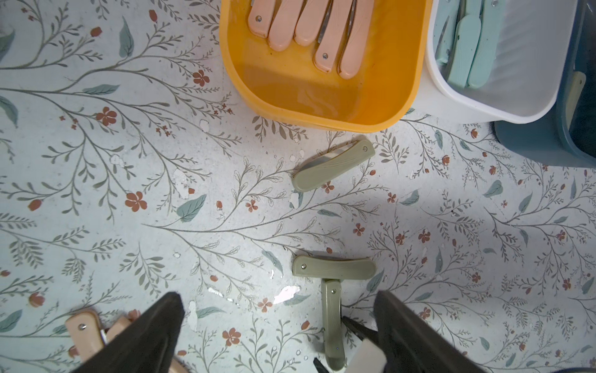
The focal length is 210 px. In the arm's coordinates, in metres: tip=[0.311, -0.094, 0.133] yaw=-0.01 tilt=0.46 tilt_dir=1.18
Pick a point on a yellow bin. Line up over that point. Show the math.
Yellow bin: at (296, 95)
Spot straight below the gripper: (261, 230)
Offset right in the image ≈ 0.038 m
Offset up in the image ≈ 0.134 m
Image right, in the arm's axes = (cos(yaw), sin(yaw)) = (cos(-0.01), sin(-0.01)) = (1.000, -0.010)
Image up, in the arm's axes = (-sin(yaw), cos(yaw)) = (0.010, 1.000)
Move = offset right * image right + offset up * image up = 0.038 * (1.000, -0.010) + 0.134 * (0.010, 1.000) = (0.039, 0.134) m
New position = tip + move = (0.311, -0.094) + (0.039, 0.134) = (0.350, 0.040) m
Distance to move = sqrt(0.039^2 + 0.134^2) = 0.140 m
Lined up before moving (within 0.02 m)? 0.140 >= 0.02, so no
